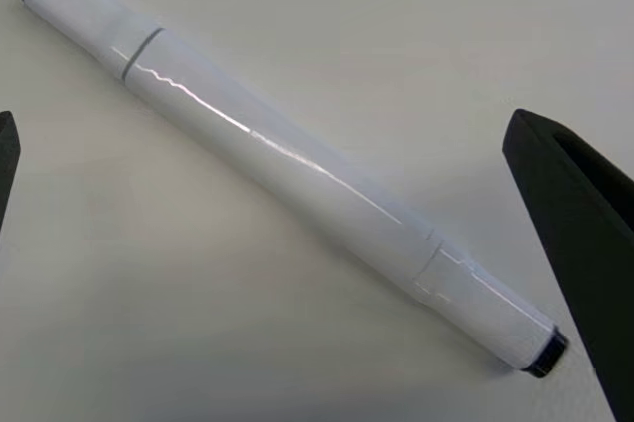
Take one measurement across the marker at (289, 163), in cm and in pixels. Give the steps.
Real span ≈ 1.6 cm
Endpoints: (270, 190), (310, 135)
Span in pixels = √((310 - 270)² + (190 - 135)²) = 68 px
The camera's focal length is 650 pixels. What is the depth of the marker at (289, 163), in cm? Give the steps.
Distance = focal length × real span / span in pixels = 650 × 1.6 / 68 = 15.3 cm
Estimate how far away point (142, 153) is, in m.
0.158
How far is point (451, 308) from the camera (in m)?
0.142
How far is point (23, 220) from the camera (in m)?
0.157
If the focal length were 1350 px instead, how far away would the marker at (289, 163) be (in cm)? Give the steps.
Distance = focal length × real span / span in pixels = 1350 × 1.6 / 68 = 31.8 cm
